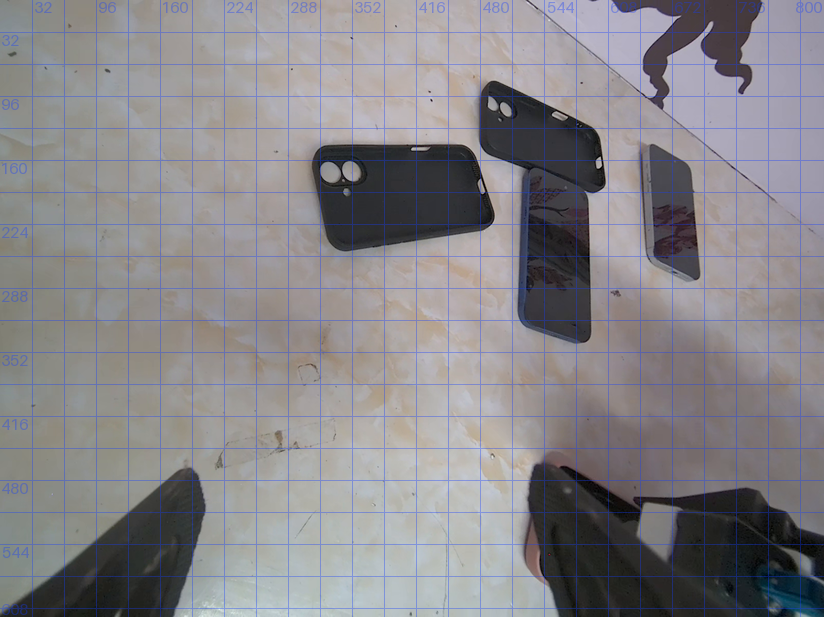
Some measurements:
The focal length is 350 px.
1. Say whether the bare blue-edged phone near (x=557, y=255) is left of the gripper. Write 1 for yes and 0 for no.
0
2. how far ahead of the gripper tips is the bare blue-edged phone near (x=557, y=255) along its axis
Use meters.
About 0.225 m.
